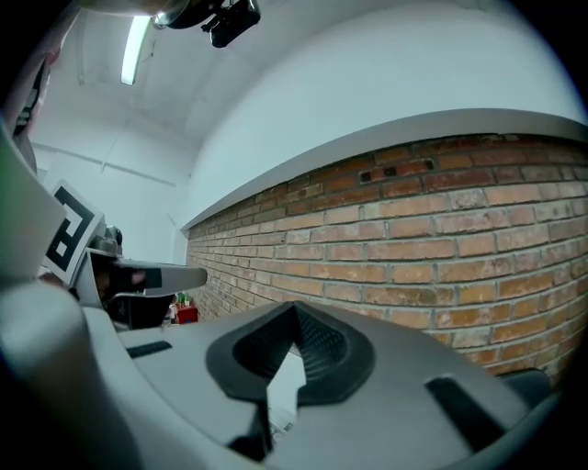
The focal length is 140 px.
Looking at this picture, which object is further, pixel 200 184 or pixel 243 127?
pixel 200 184

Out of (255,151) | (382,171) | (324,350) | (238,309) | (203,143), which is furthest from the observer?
(203,143)

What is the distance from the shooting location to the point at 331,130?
31.9 centimetres

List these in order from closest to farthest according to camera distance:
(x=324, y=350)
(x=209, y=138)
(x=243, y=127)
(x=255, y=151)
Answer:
1. (x=324, y=350)
2. (x=255, y=151)
3. (x=243, y=127)
4. (x=209, y=138)

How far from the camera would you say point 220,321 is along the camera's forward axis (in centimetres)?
7.0

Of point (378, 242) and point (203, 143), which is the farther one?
point (203, 143)

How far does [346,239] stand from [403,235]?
15.6 cm

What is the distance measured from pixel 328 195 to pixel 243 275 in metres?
0.563

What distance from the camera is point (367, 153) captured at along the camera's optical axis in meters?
0.384

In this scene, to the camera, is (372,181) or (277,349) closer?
(277,349)

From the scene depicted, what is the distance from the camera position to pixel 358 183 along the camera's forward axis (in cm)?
39.6

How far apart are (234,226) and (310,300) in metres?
0.643

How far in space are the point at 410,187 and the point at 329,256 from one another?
306 millimetres

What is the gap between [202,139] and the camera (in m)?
1.948

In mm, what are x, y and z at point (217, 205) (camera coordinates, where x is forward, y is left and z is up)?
(799, 485, 177)

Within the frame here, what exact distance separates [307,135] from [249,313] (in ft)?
1.512

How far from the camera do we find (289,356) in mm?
402

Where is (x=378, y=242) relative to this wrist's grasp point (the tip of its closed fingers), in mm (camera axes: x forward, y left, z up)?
(230, -232, 28)

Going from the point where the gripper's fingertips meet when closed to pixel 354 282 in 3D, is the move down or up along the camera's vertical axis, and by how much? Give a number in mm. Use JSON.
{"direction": "down", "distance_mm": 85}

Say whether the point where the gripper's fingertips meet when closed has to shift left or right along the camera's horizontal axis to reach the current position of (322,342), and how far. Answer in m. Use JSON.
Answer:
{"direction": "right", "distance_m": 0.024}

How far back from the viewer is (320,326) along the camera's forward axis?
75 millimetres

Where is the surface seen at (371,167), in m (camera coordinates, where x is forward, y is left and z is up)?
(0.374, -0.239, 0.204)

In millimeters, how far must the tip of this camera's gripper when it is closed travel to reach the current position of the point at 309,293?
364

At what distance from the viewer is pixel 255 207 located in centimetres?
71.5

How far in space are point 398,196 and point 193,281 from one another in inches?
17.86

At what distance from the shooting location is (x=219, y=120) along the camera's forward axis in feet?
4.892

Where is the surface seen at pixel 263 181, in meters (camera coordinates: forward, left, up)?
(0.543, 0.128, 0.214)
